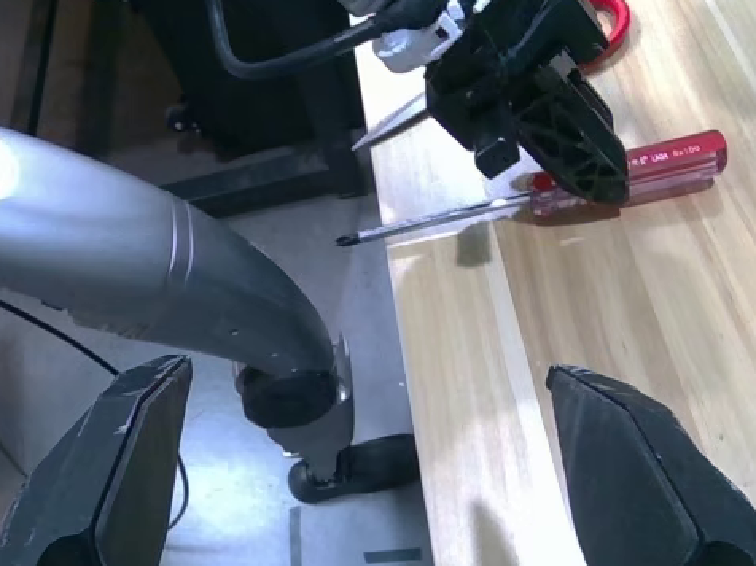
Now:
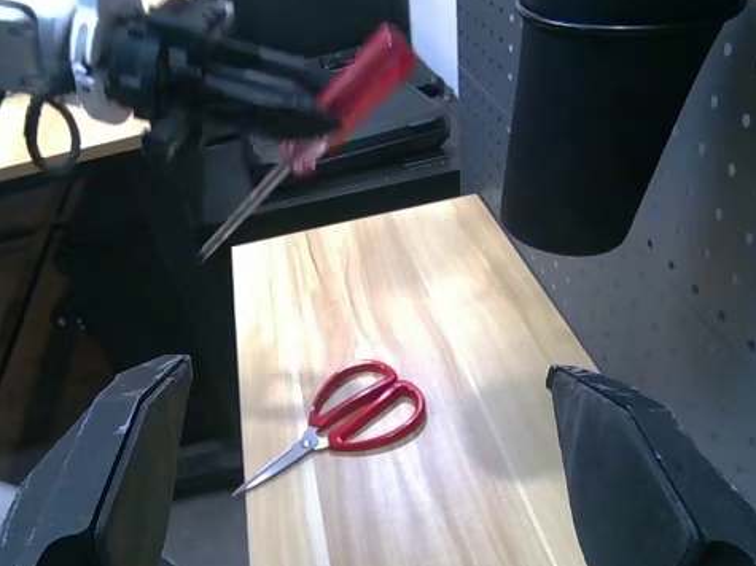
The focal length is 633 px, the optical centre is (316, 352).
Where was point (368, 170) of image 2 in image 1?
out of view
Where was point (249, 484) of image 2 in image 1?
[373, 135]
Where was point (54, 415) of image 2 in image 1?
[107, 123]
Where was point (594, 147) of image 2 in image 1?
out of view
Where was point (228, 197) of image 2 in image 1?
out of view
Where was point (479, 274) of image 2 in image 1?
out of view
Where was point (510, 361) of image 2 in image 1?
out of view
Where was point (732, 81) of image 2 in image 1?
out of view
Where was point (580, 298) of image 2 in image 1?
out of view
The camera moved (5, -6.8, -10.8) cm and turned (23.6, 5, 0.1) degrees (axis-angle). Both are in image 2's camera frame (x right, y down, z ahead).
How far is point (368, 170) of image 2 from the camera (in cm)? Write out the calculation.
In image 1: out of view, so can't triangulate
Depth by eye ≈ 103.0 cm
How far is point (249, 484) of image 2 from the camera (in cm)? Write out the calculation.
In image 1: (373, 135)
Lens distortion: small
Corrected for the turn = (373, 135) rotated by (-23.6, -5, -0.1) degrees = (315, 404)
Parallax in y = 404 - 484 = -80 px
Pixels from centre = 404 - 352 = 52 px
Depth = (focal length × move down - pixels from centre × move ahead) / parallax = (633 × (-6.8) - 52 × (-10.8)) / (-80) = (-4304.4 - (-561.6)) / (-80) = -3742.8 / (-80) = 46.8 cm
